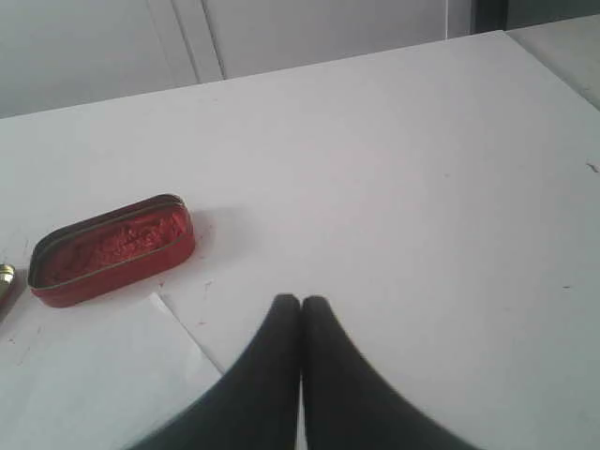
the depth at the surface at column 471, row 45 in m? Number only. 0.667
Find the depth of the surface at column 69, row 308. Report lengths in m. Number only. 0.378
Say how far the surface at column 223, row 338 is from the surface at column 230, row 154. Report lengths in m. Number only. 0.258
